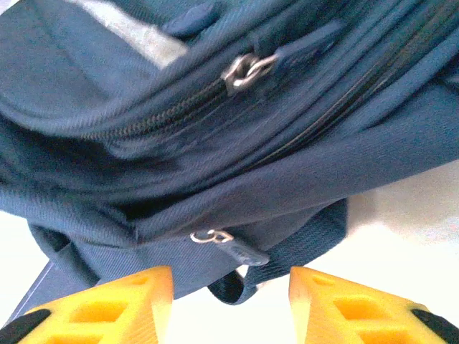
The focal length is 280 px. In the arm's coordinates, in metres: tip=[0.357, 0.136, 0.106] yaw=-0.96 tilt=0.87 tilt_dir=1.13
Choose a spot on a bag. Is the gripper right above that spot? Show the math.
Bag: at (191, 136)
Going straight down, the gripper lands at: (308, 269)
Gap right in the picture ~ -0.004 m
Gap up in the picture ~ 0.045 m
Picture right, in the arm's axes = (cos(yaw), sin(yaw)) = (cos(-0.96), sin(-0.96)) = (0.574, -0.819)
Picture up, in the arm's axes = (-sin(yaw), cos(yaw)) = (0.819, 0.574)
Move = gap right * picture right + gap up * picture up = -0.004 * (0.574, -0.819) + 0.045 * (0.819, 0.574) = (0.035, 0.029) m
New position = tip + move = (0.357, 0.136) + (0.035, 0.029) = (0.392, 0.165) m
Length of the move = sqrt(0.035**2 + 0.029**2) = 0.045 m
Lined up (within 0.02 m)? 0.045 >= 0.02, so no
